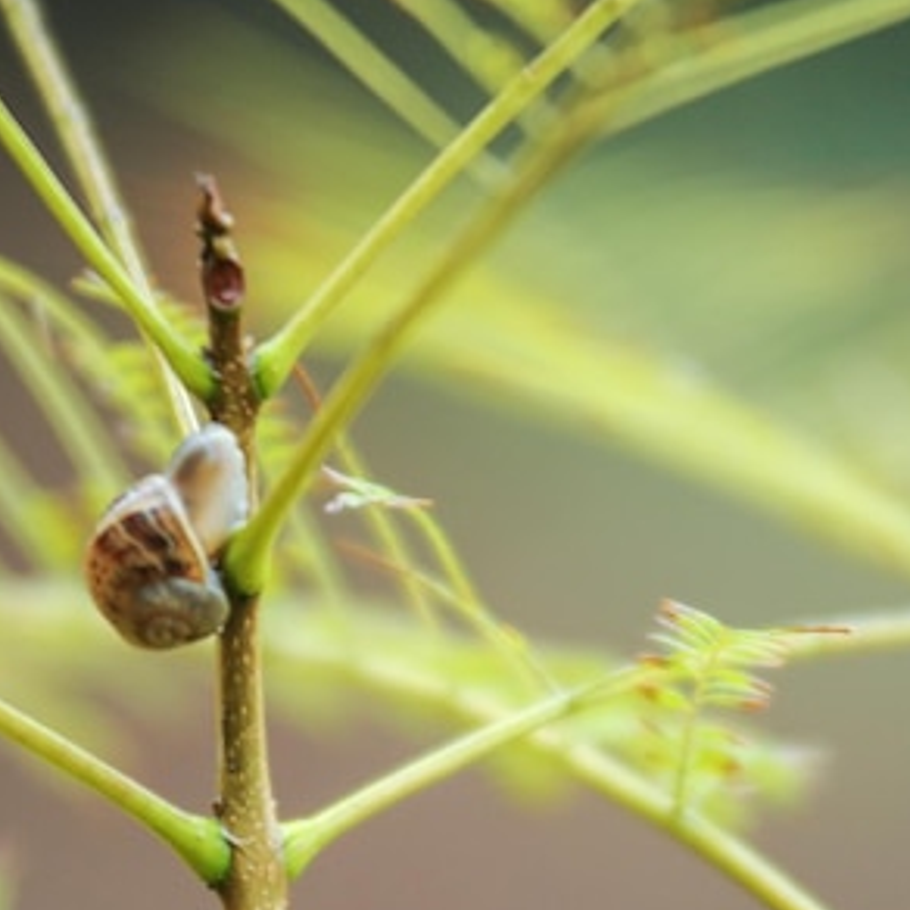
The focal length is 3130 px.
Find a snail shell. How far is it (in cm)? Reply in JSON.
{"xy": [172, 543], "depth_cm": 25.4}
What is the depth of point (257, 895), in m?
0.258
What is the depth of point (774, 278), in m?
0.317
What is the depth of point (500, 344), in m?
0.307
